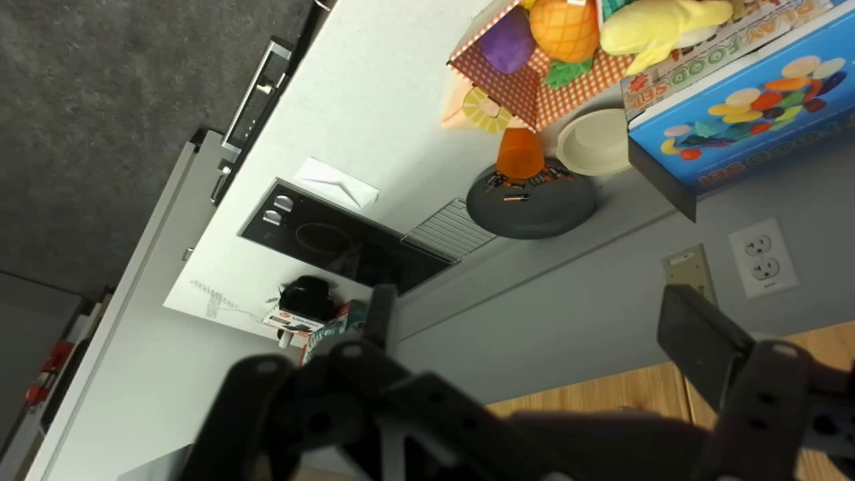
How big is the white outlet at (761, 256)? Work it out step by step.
Actual span: about 10.5 cm
Opposite edges: (751, 226), (773, 292)
Apparent span = sqrt((773 - 751)^2 + (292 - 226)^2) = 70 px
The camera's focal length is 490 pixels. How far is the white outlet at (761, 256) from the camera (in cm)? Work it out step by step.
Depth = focal length * actual span / apparent span = 490 * 10.5 / 70 = 73.5 cm
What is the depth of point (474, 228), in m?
1.15
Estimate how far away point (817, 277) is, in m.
0.64
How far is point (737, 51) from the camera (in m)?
0.54
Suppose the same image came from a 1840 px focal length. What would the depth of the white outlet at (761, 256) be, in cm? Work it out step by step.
Depth = focal length * actual span / apparent span = 1840 * 10.5 / 70 = 276.0 cm
